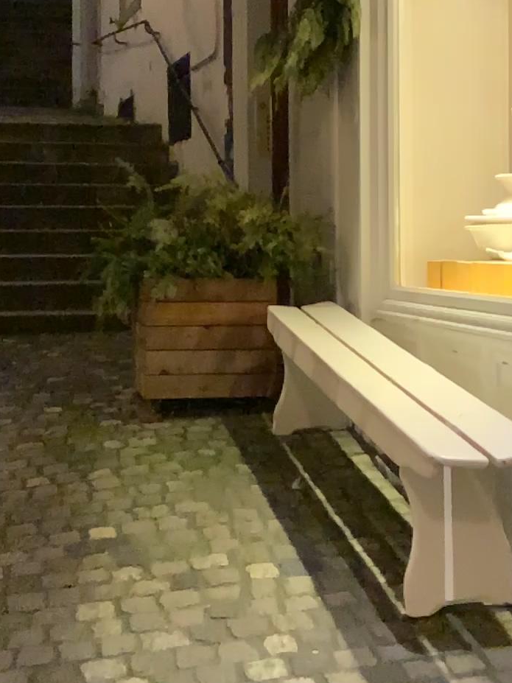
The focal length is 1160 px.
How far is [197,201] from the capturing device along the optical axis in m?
4.65

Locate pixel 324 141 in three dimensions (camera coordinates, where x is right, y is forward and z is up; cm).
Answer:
(27, 457, 79)

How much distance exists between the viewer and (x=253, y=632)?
276 cm

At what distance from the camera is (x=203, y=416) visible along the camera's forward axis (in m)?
4.53

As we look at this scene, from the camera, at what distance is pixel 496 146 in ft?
14.2

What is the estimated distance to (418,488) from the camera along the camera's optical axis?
283 cm

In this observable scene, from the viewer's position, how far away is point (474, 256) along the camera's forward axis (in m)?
4.29

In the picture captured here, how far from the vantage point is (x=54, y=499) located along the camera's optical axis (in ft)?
12.1

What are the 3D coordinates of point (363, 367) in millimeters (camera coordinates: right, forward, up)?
(318, 3495, -74)

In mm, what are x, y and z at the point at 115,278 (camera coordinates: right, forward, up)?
(-572, 4685, 253)

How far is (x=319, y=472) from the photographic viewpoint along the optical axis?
3.85 metres

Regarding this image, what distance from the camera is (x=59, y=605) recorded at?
293 centimetres
